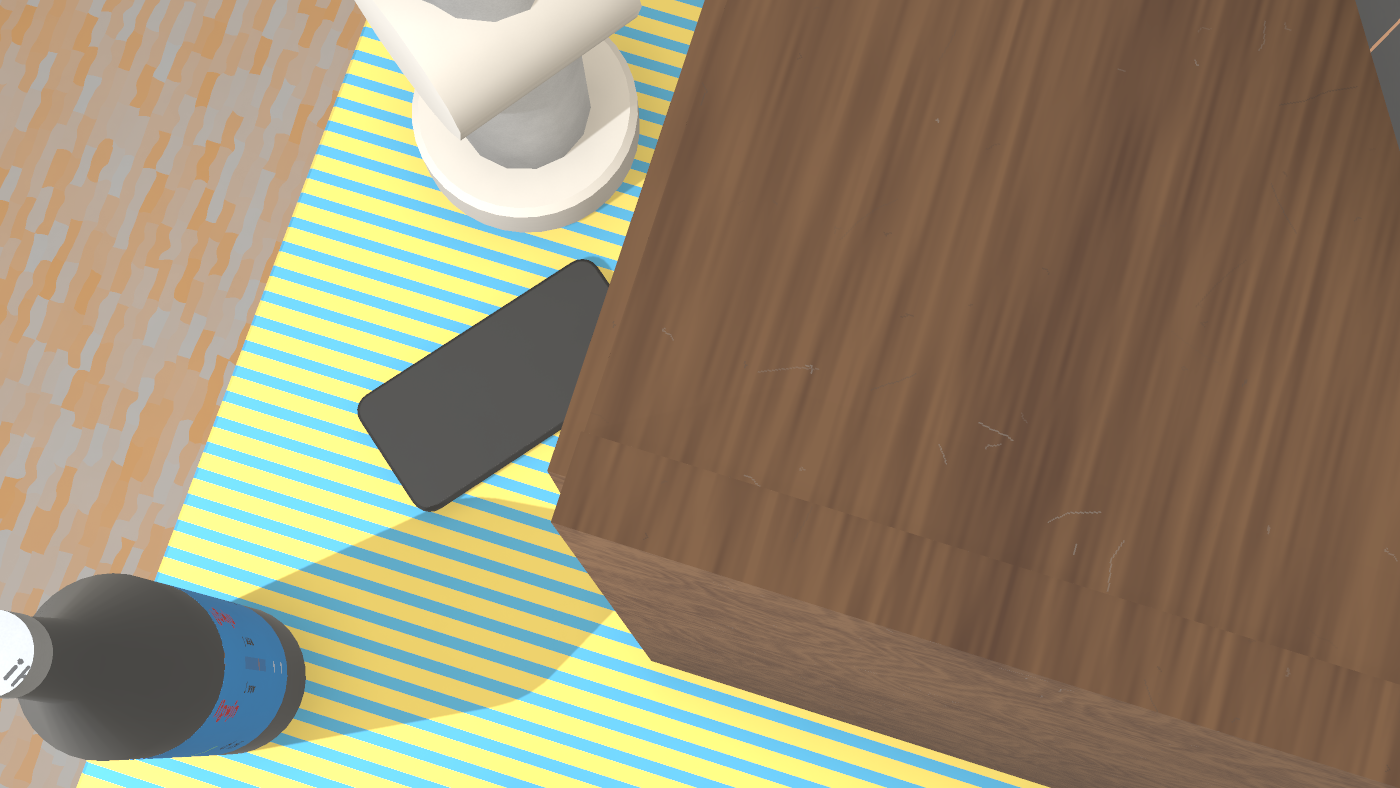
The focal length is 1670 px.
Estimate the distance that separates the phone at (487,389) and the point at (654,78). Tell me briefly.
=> 19.9 centimeters
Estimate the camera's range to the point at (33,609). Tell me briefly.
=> Its depth is about 149.1 centimeters.
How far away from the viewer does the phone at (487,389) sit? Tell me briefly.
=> The camera is 88.7 centimeters from the phone at (487,389).
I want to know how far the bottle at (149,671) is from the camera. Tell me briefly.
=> Somewhere near 65.6 centimeters.
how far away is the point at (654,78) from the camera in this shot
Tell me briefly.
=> It's roughly 93.1 centimeters from the lens.
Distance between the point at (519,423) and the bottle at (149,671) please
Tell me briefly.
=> Around 27.4 centimeters.
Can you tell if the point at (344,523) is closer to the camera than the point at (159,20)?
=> yep
